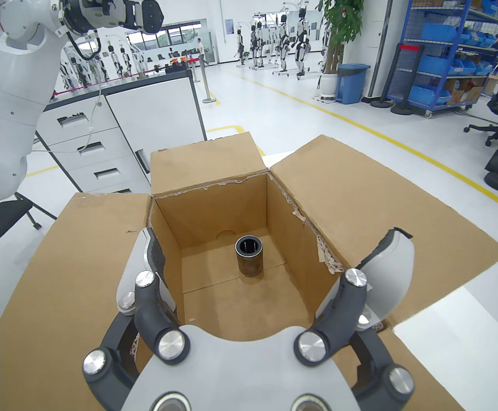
(1) gripper aperture needed for the black cylinder? No need to be exact. Tell me briefly.
Solution: Maybe 48 millimetres.
(2) Looking at this picture, how long is the black cylinder? No need to be exact. Tell me briefly.
Solution: About 81 millimetres.
